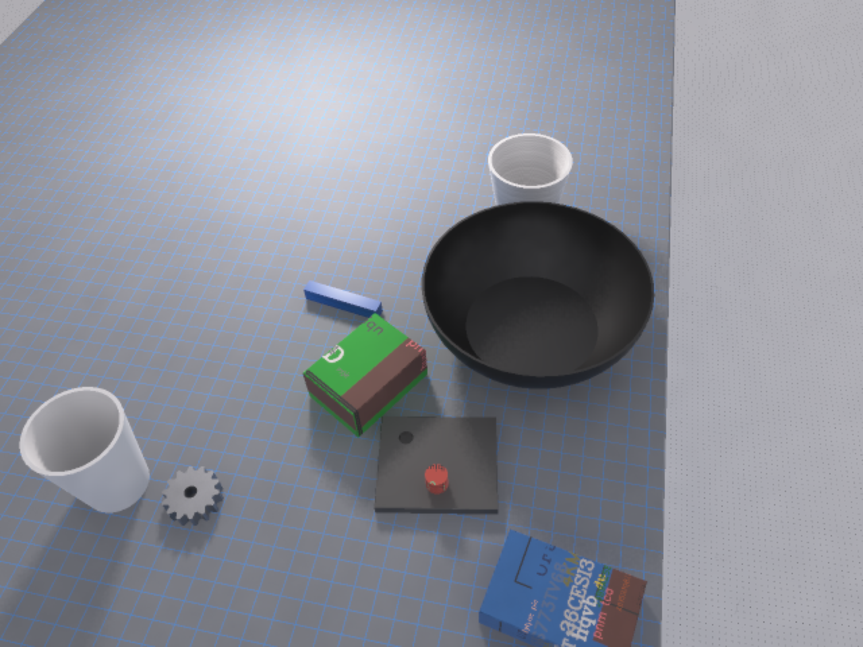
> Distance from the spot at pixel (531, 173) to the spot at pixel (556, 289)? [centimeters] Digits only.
13
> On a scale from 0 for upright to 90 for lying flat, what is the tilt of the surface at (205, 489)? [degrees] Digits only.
89
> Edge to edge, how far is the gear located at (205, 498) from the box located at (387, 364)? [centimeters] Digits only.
10
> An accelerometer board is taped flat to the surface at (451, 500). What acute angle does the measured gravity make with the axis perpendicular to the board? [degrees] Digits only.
1
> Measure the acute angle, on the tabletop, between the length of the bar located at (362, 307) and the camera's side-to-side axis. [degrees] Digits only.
22
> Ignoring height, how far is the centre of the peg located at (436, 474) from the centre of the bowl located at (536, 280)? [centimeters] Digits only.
18
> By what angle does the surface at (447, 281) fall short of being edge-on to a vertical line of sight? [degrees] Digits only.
33
